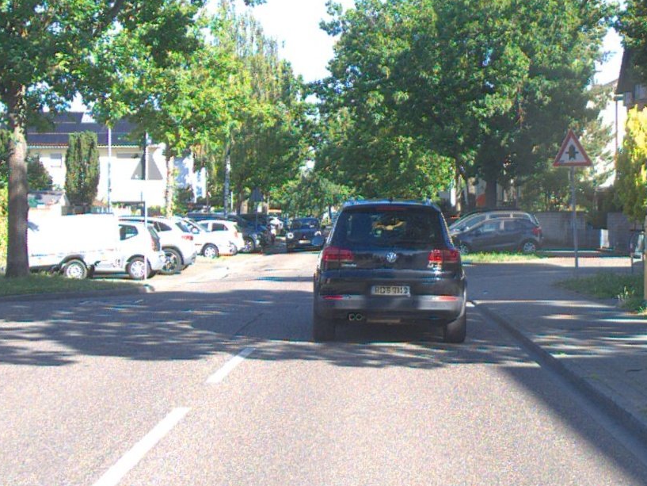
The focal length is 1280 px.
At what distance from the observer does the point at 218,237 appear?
51.2m

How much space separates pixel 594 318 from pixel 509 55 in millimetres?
33260

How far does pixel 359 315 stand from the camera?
14383 mm

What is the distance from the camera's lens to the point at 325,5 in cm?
5791

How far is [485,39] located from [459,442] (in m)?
46.3

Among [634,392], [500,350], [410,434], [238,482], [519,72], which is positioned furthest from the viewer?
[519,72]

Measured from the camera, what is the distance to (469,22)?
53.7 meters

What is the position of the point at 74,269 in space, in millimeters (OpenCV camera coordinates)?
(-6050, 598, 31374)

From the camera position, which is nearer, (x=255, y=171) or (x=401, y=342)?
(x=401, y=342)

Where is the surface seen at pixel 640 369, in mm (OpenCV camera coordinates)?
(2829, 1081, 11350)

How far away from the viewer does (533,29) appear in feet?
165

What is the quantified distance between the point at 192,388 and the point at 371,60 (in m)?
49.0

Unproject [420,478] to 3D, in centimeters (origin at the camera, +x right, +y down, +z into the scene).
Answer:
(55, 127, 726)

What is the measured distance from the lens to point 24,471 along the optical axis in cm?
753

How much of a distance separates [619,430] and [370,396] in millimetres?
2313

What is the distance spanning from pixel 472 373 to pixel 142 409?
360cm

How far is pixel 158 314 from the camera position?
1930 centimetres

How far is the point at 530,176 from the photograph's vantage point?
65.4m

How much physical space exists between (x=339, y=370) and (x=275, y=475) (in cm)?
494

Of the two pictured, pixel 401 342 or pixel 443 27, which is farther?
pixel 443 27

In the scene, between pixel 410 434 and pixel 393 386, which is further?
pixel 393 386

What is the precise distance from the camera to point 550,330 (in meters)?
15.6

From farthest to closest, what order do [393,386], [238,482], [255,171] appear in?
[255,171], [393,386], [238,482]
